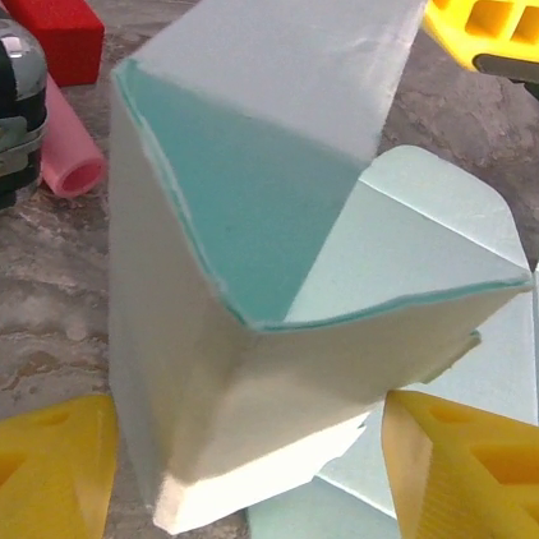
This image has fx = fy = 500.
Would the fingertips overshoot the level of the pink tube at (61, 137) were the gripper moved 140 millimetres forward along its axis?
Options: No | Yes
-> Yes
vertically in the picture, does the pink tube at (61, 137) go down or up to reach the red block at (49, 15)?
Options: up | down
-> up
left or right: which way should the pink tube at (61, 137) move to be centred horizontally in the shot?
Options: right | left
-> right
